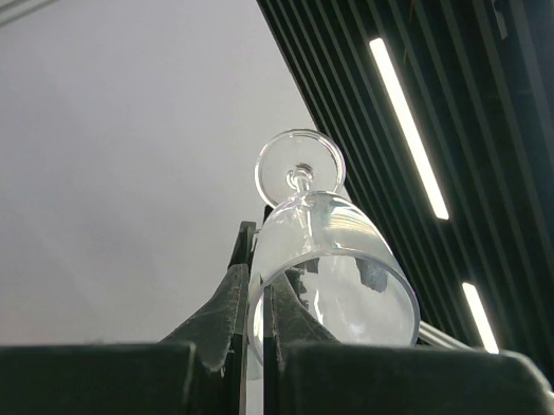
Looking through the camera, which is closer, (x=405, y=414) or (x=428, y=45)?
(x=405, y=414)

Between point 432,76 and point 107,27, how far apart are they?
193.5 centimetres

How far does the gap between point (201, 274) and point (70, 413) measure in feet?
2.871

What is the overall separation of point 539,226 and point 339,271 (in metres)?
2.287

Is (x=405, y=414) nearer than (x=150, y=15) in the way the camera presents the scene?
Yes

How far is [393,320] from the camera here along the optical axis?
0.486 ft

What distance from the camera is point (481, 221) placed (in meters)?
2.448

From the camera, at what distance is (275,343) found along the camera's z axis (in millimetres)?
78

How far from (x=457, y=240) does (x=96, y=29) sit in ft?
8.299

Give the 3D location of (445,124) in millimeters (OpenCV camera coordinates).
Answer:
(931, -460, 2344)

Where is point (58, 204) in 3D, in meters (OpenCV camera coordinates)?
(-0.411, -0.006, 0.759)

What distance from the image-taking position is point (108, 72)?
30.23 inches

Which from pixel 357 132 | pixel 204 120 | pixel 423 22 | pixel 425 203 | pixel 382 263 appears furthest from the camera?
pixel 357 132

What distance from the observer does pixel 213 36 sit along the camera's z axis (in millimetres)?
836

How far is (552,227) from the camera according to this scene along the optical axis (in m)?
2.030

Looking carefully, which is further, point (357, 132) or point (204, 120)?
point (357, 132)

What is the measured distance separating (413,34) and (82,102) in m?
1.949

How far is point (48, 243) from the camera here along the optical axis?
29.90 inches

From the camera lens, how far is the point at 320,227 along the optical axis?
15.4cm

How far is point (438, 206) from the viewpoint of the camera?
2.674 meters

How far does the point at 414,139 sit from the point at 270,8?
5.082 ft

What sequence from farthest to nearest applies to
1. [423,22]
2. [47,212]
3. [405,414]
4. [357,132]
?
[357,132] → [423,22] → [47,212] → [405,414]

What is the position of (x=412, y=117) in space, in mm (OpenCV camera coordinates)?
(799, -527, 2495)
